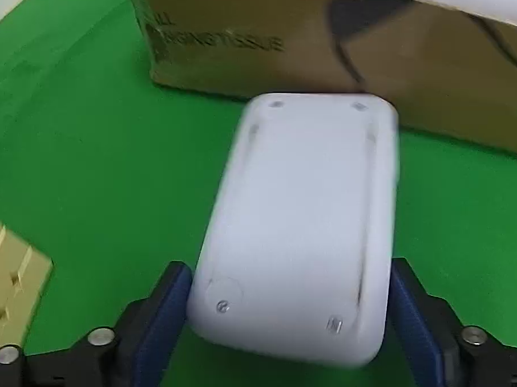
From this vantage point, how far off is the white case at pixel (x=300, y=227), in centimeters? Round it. Its depth is about 11 cm.
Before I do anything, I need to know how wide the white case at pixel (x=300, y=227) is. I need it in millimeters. Close to 58 mm.
